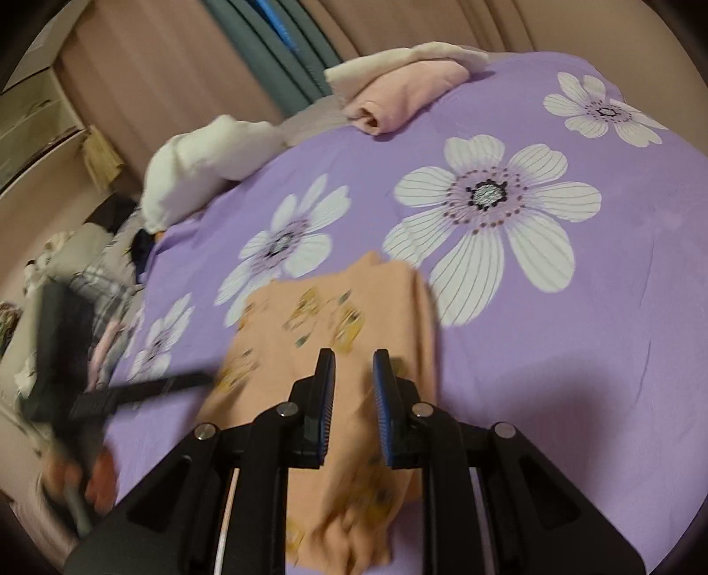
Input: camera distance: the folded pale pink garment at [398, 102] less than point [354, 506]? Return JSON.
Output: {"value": false}
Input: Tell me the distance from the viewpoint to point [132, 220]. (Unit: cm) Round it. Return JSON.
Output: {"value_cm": 98}
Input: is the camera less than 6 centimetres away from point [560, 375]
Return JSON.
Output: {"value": false}
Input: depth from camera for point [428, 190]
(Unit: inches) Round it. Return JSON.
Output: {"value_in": 11}
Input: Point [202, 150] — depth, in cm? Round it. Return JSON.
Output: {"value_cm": 44}
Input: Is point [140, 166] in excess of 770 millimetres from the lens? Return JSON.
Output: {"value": true}
